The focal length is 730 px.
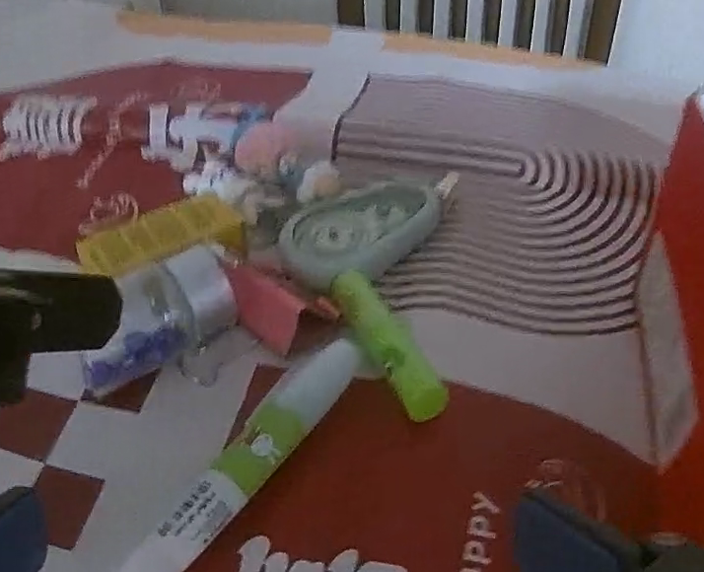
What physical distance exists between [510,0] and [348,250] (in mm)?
920

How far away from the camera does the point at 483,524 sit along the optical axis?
247 millimetres

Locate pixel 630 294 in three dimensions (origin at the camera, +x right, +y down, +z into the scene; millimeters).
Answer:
(135, 3, 337)

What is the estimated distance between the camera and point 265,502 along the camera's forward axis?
25.6 centimetres

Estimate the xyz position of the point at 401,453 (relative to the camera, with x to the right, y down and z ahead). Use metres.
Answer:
(0.019, 0.062, 0.269)

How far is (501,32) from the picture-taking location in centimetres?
114.1

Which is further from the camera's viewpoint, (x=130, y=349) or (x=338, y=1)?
(x=338, y=1)

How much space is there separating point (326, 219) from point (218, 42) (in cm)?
25.0

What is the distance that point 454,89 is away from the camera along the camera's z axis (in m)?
0.470

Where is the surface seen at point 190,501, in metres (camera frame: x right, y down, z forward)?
(-0.055, 0.074, 0.239)

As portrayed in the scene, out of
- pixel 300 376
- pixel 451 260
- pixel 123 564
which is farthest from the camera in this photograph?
pixel 451 260

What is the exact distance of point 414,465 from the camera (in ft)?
0.866

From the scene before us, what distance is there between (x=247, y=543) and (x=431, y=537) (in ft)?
0.210

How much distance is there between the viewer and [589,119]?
0.444 m

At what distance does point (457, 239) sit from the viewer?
13.95 inches

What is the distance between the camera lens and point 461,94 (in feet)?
1.518

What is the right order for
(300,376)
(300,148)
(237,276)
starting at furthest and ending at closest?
(300,148), (237,276), (300,376)

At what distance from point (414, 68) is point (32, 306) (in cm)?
40.6

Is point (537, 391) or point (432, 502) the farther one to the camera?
point (537, 391)

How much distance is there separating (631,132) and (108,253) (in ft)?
1.058

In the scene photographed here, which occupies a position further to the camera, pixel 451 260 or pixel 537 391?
pixel 451 260

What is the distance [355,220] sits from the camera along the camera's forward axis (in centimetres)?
35.3

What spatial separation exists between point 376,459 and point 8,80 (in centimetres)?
41.6
